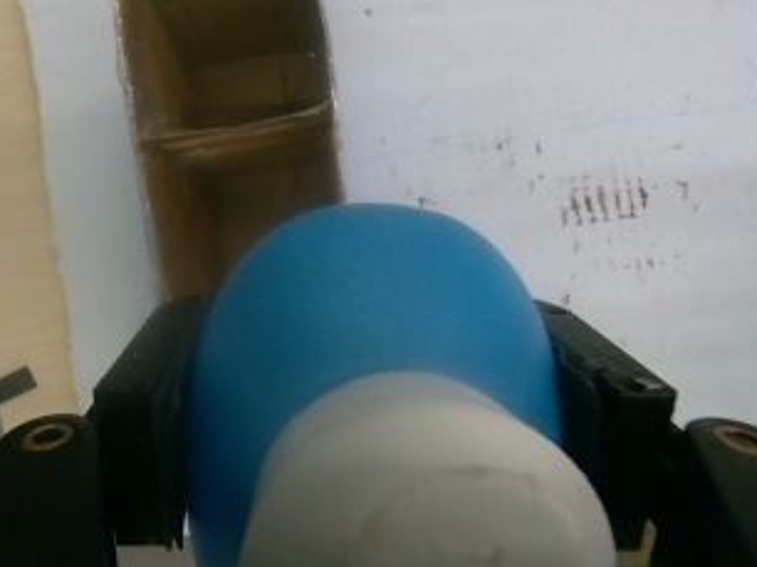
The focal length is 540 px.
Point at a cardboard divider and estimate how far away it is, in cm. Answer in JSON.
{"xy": [226, 55], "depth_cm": 41.8}
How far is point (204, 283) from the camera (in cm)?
36.2
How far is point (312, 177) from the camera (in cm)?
43.2
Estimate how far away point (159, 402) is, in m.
0.07
